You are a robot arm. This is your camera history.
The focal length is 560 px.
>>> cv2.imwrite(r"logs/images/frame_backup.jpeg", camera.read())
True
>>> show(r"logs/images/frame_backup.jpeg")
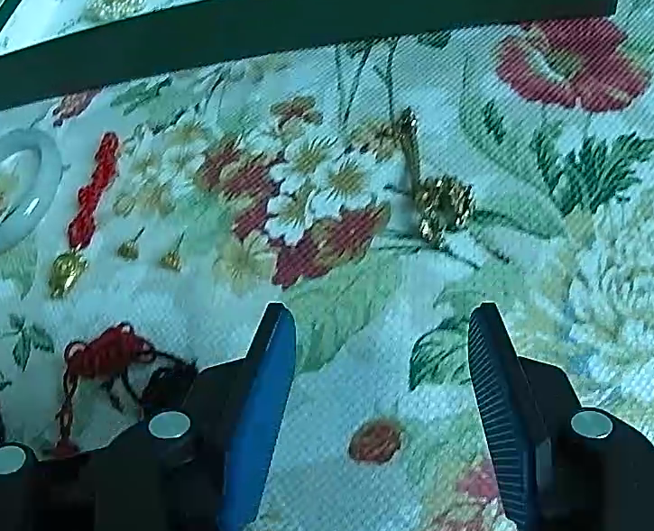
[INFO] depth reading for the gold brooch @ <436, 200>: 174 millimetres
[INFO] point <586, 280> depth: 154 millimetres
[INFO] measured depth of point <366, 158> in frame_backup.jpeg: 195 millimetres
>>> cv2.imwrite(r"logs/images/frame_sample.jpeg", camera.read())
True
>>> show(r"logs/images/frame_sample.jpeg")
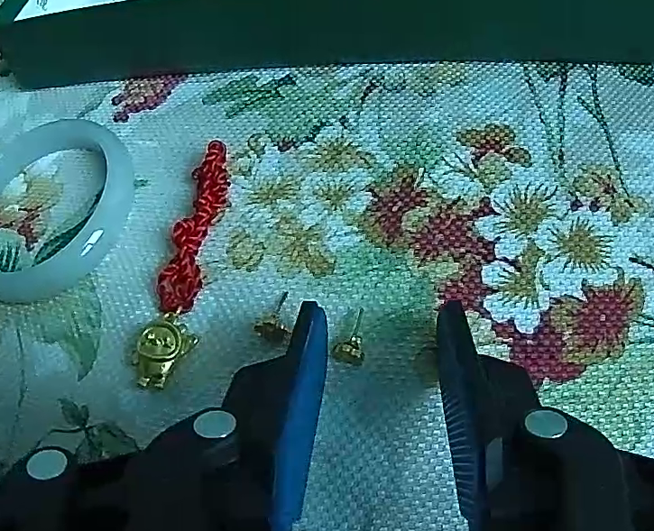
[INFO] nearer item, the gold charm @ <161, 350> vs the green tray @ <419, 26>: The gold charm
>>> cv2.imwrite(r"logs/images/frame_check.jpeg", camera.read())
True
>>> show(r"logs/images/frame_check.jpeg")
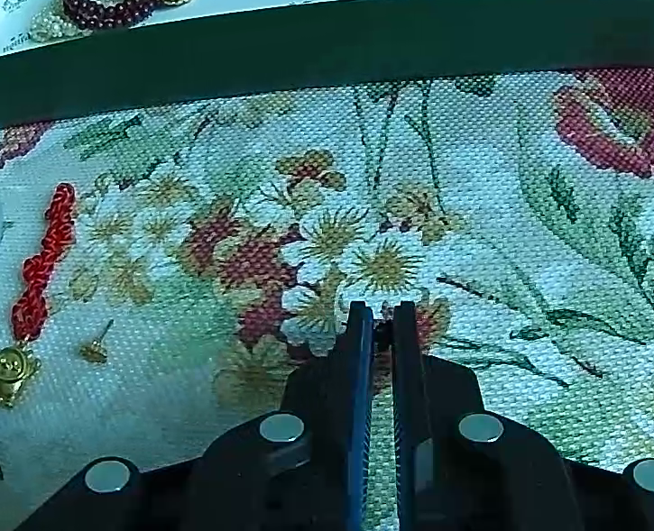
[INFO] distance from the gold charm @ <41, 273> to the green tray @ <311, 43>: 115 millimetres
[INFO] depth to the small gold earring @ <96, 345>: 145 millimetres
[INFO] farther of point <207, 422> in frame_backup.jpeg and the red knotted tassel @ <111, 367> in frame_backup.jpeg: The red knotted tassel @ <111, 367> in frame_backup.jpeg
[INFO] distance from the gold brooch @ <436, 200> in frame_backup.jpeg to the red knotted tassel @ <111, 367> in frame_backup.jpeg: 118 millimetres
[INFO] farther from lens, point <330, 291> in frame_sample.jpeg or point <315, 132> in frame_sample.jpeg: Point <315, 132> in frame_sample.jpeg
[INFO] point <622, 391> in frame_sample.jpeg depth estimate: 117 millimetres
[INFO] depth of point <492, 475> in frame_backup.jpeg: 136 millimetres
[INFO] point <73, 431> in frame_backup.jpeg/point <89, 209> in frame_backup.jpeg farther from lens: Point <89, 209> in frame_backup.jpeg
